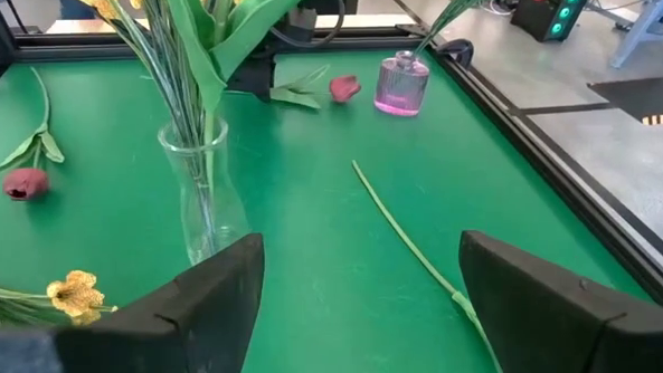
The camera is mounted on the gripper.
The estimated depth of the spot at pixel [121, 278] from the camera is 0.314 metres.
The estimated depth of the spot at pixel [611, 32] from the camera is 3.155 metres.
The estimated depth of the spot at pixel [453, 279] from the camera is 0.341 metres.
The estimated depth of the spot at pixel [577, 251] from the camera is 0.379 metres.
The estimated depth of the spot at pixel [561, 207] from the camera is 0.425 metres.
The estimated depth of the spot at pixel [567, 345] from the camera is 0.066 metres.
